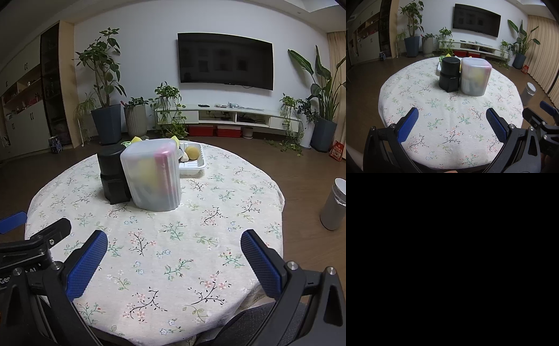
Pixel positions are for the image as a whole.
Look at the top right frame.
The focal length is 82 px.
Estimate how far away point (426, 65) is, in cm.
48.6
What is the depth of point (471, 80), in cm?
27.5
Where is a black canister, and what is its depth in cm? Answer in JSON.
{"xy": [450, 74], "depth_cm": 28.7}
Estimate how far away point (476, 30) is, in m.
1.777
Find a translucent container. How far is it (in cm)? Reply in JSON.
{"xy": [475, 76], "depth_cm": 26.5}
